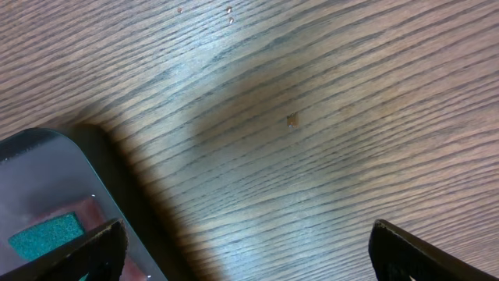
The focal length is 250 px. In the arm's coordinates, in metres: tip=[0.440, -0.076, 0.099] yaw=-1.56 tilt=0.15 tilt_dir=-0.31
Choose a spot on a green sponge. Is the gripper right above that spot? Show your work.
Green sponge: pixel (47, 235)
Going straight down, the gripper lands at: (241, 146)
Offset right in the image ~ -0.139 m
Offset up in the image ~ -0.056 m
Image right, in the arm's axes = (cos(yaw), sin(yaw)) = (cos(-1.56), sin(-1.56)) = (0.011, -1.000)
Image up, in the arm's axes = (-sin(yaw), cos(yaw)) = (1.000, 0.011)
Move = offset right * image right + offset up * image up = -0.139 * (0.011, -1.000) + (-0.056) * (1.000, 0.011) = (-0.058, 0.138) m
New position = tip + move = (0.440, -0.076) + (-0.058, 0.138) = (0.382, 0.062) m
Distance to move = sqrt((-0.058)**2 + 0.138**2) = 0.150 m
Lined up (within 0.02 m)? 0.150 >= 0.02, so no
